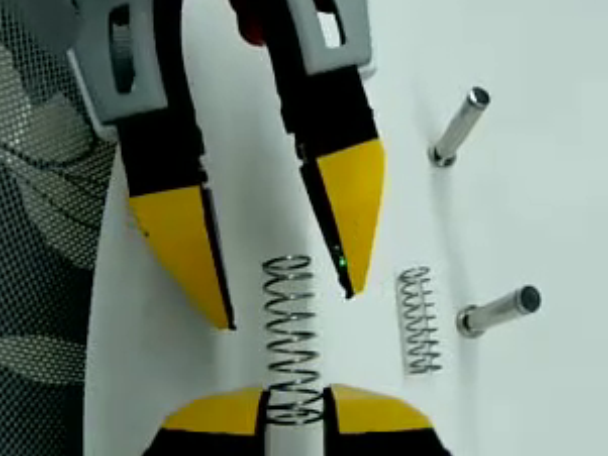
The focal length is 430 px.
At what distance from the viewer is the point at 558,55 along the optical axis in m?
0.278

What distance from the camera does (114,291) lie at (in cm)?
19.7

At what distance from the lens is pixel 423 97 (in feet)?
0.819

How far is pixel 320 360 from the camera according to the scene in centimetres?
19.3

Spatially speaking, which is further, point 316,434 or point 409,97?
point 409,97

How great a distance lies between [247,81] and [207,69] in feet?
0.093

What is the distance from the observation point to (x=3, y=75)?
6.74 inches

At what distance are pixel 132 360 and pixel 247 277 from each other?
70mm

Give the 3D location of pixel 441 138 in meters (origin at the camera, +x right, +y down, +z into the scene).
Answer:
(0.075, -0.048, 0.219)

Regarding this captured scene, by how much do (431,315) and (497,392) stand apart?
0.055m

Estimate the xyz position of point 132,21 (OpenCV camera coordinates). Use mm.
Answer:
(-48, -56, 100)

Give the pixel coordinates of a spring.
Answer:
(287,331)

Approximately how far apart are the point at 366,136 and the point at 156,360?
0.144 metres

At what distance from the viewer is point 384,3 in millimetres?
281

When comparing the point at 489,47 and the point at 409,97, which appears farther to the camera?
the point at 489,47

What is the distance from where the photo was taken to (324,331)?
0.197 m

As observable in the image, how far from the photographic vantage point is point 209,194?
4.79 inches

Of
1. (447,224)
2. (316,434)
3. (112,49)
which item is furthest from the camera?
(447,224)
